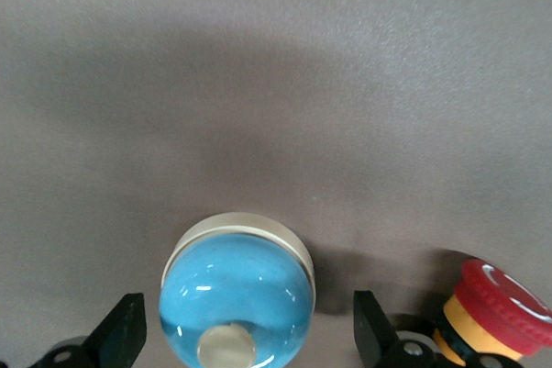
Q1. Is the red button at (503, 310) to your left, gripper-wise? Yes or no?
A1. no

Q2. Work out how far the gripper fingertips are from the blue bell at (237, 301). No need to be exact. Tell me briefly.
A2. The gap is 5 cm.

